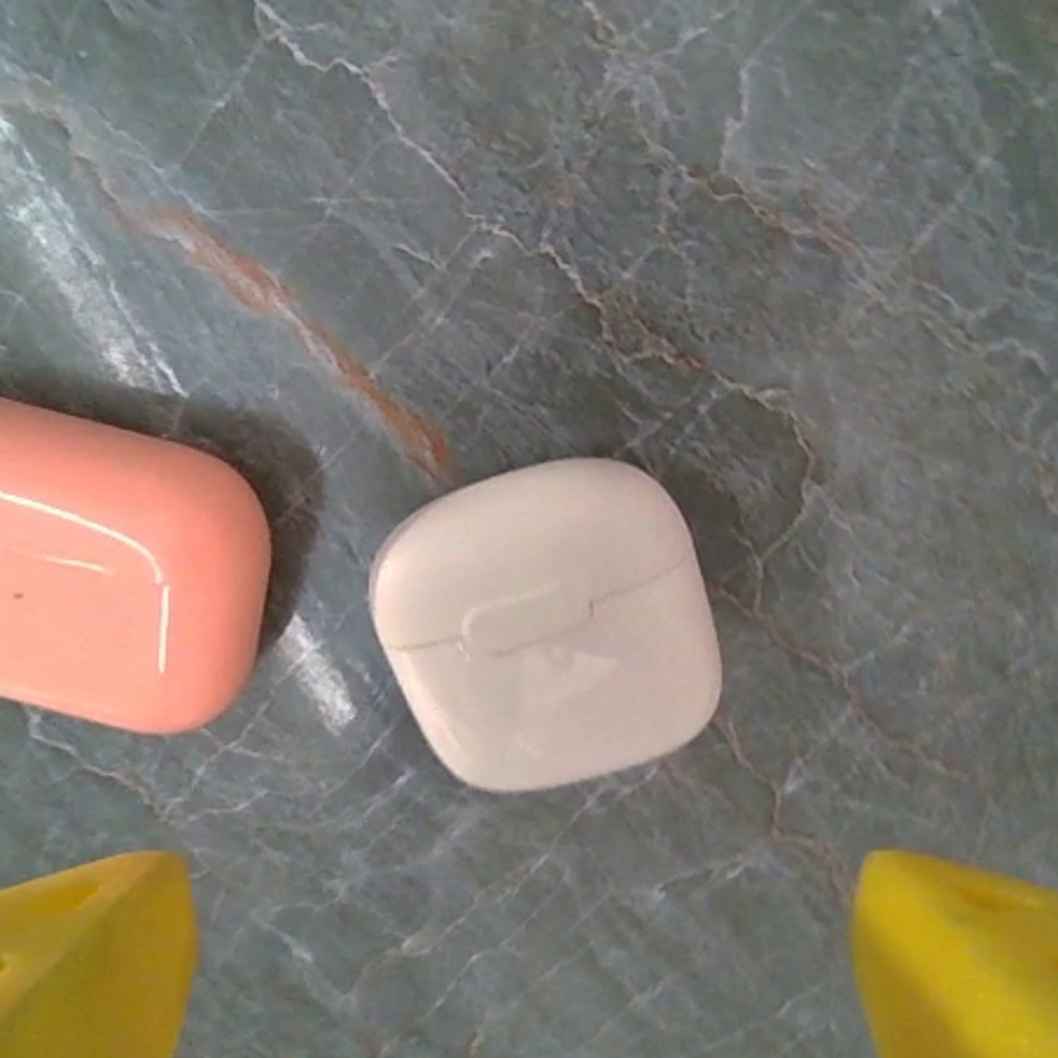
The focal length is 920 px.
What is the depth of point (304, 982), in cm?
17.1
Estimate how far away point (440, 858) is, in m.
0.16
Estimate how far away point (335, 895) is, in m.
0.16
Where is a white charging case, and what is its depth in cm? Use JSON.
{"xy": [538, 601], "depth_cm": 12.2}
